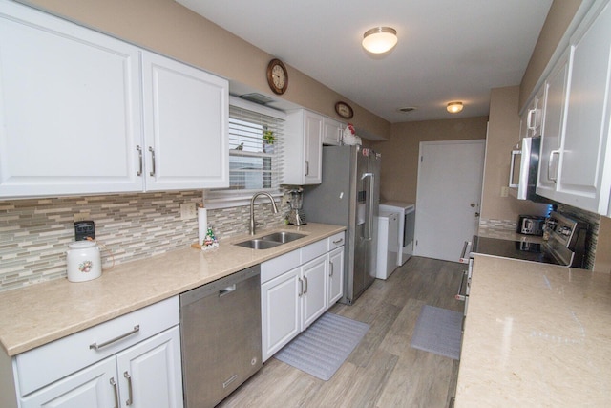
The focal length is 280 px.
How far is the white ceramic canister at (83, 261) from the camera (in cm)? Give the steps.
Endpoints: (83, 240), (83, 281)
True span: about 20.5 cm
Span in pixels = 281 - 240 = 41 px
Depth = focal length * true span / span in pixels = 280 * 20.5 / 41 = 140.0 cm
